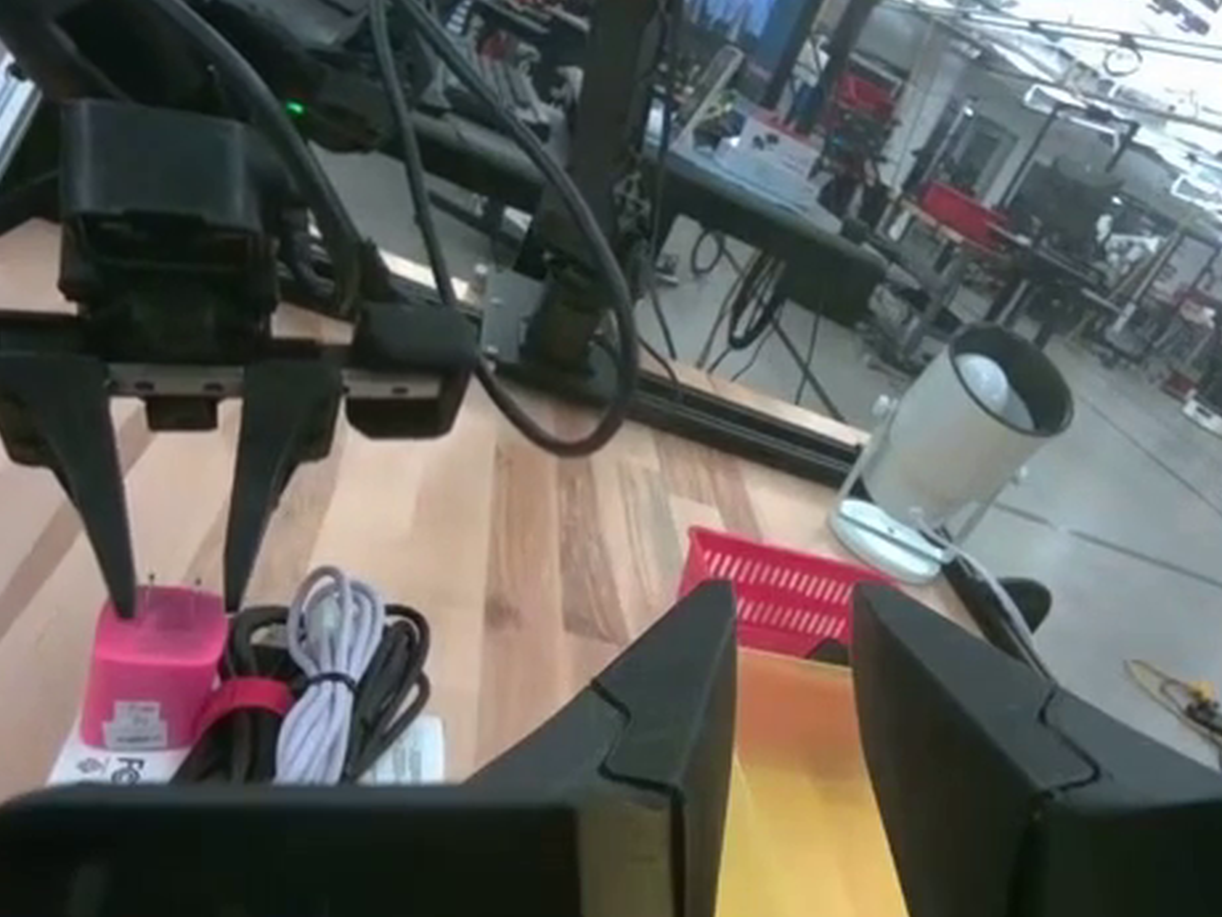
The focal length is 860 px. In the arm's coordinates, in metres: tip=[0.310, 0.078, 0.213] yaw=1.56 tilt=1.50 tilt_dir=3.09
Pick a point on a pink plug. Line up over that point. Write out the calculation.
Pink plug: pixel (155, 655)
Where the gripper would land: below the picture
Error right in the picture ≈ -0.113 m
Error up in the picture ≈ 0.114 m
Picture right, in the arm's axes = (cos(yaw), sin(yaw)) = (cos(1.56), sin(1.56)) = (0.011, 1.000)
Picture up, in the arm's axes = (-sin(yaw), cos(yaw)) = (-1.000, 0.011)
Move = error right · picture right + error up · picture up = -0.113 · (0.011, 1.000) + 0.114 · (-1.000, 0.011) = (-0.115, -0.112) m
New position = tip + move = (0.310, 0.078) + (-0.115, -0.112) = (0.195, -0.034) m
Length of the move = √((-0.115)² + (-0.112)²) = 0.161 m
Lined up before the move (within 0.02 m)? 0.161 ≥ 0.02, so no
